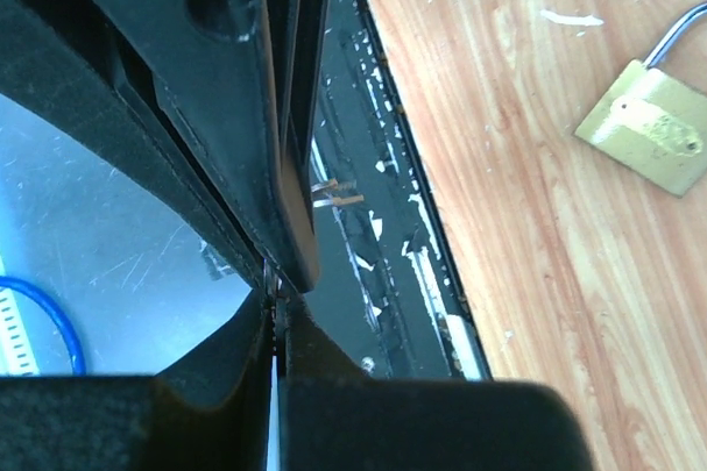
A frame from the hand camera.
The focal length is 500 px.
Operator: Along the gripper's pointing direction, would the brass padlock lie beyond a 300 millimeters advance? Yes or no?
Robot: no
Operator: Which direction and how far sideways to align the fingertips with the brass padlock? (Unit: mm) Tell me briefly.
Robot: 201 millimeters right, approximately.
